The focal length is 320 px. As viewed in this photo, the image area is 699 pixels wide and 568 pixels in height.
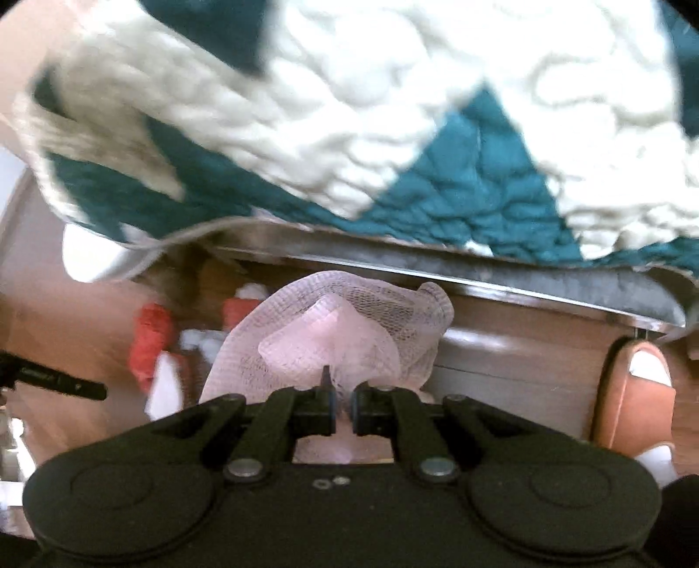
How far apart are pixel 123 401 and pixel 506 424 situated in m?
0.61

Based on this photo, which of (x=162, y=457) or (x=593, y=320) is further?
(x=593, y=320)

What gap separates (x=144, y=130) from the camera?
13.2 cm

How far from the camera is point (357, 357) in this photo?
0.419 ft

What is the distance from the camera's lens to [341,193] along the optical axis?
0.15 metres

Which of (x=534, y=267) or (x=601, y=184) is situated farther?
(x=534, y=267)

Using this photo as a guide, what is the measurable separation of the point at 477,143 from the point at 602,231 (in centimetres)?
7.7

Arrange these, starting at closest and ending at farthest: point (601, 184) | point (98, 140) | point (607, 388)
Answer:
point (601, 184), point (98, 140), point (607, 388)

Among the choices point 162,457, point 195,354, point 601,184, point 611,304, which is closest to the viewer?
point 162,457

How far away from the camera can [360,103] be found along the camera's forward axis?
0.10 meters

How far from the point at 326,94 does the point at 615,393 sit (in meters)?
0.39

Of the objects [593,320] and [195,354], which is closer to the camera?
[593,320]

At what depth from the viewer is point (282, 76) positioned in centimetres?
9.0

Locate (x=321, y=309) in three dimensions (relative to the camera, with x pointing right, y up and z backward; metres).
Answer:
(-0.011, -0.007, -0.149)

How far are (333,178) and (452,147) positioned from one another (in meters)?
0.06

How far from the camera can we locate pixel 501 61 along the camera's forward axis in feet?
0.21

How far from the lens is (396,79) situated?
0.273 ft

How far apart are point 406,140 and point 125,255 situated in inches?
14.42

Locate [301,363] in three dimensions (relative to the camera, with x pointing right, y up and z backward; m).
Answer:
(-0.019, -0.029, -0.136)

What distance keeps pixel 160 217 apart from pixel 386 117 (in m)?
0.21

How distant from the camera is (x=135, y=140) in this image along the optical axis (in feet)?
0.47

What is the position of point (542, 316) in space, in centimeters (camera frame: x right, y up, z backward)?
(23.8, -2.7, -34.5)

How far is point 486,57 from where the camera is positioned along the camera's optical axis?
0.216 feet
